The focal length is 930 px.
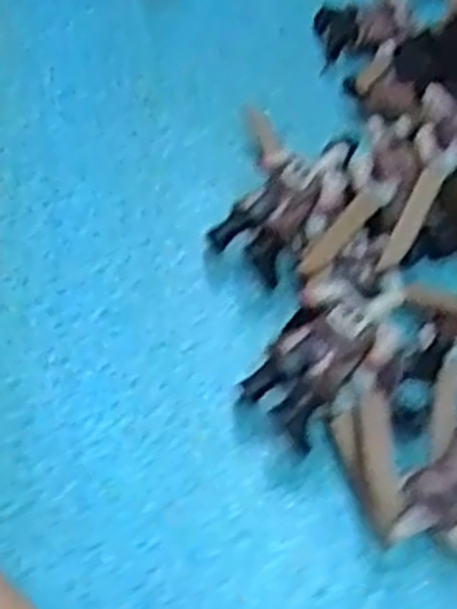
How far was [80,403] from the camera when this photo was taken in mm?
330

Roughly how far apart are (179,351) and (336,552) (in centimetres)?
9.5

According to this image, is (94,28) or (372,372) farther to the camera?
(94,28)

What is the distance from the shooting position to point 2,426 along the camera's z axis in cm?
32.1

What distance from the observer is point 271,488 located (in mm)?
310

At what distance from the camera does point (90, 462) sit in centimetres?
31.5

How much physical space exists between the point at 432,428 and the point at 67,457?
12.4cm

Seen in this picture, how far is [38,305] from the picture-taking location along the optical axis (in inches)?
14.10

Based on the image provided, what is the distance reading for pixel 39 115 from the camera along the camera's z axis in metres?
0.437

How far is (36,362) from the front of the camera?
340mm

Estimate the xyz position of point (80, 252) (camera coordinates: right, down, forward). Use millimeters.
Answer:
(-61, -21, 378)

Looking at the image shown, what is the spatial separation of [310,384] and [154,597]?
0.274 ft

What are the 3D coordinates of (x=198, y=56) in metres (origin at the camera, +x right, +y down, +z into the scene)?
(-0.015, -0.119, 0.459)

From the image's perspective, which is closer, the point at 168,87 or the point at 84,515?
the point at 84,515

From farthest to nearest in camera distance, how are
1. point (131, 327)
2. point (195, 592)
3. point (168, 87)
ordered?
point (168, 87), point (131, 327), point (195, 592)

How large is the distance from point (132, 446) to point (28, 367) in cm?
5.2

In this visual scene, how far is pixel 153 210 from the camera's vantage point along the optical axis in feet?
1.292

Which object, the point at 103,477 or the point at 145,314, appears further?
the point at 145,314

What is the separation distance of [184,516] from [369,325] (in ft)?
0.286

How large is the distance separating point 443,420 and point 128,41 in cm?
26.8

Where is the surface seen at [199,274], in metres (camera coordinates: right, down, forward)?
(-0.012, -0.012, 0.372)

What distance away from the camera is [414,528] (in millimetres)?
287

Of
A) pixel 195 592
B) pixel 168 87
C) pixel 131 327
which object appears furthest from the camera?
pixel 168 87
